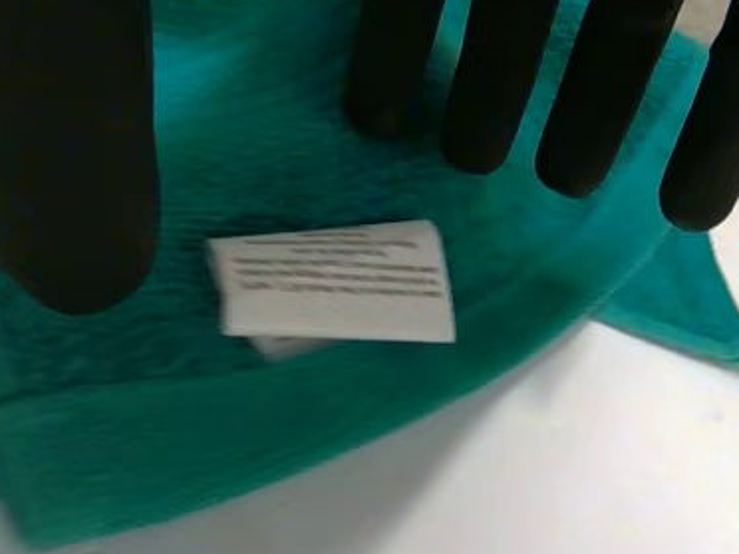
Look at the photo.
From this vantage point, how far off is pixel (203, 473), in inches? 4.7 in.
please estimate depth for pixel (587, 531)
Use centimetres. 15.8 cm.
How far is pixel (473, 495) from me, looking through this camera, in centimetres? 14.7 cm.
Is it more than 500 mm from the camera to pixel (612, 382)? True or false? False.
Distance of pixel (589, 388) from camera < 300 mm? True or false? True.
